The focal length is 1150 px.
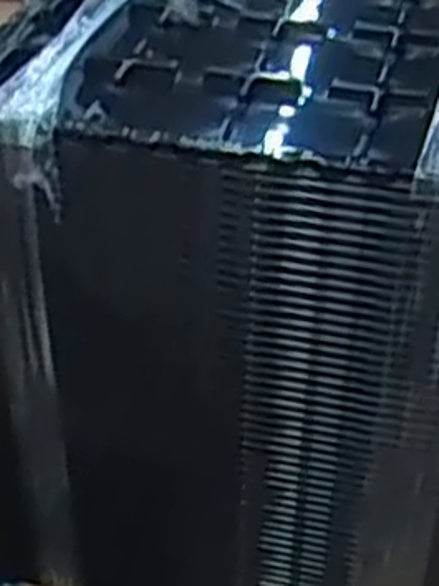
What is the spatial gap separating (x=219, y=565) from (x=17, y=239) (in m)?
0.298

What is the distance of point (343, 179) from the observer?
65.7 centimetres

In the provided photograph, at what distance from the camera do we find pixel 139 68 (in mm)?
766

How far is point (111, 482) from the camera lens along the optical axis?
0.836 meters

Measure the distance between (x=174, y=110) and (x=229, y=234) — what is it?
0.091 m

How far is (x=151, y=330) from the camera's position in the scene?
755mm

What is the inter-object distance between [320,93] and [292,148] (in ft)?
0.337

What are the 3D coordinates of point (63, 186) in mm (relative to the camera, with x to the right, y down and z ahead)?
(-92, -62, 687)

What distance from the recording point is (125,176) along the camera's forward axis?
680 mm

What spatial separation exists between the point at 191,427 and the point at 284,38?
0.910 ft

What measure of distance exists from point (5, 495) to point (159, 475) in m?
0.142

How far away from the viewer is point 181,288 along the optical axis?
0.732m

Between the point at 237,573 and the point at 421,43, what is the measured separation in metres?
0.401

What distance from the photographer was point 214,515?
834mm

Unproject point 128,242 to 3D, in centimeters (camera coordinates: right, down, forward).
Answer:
(-5.6, -3.0, 71.3)

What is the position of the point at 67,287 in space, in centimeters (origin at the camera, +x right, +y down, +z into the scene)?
(-9.8, -0.3, 74.1)

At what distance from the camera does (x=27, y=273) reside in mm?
748

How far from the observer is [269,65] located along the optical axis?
0.813 metres
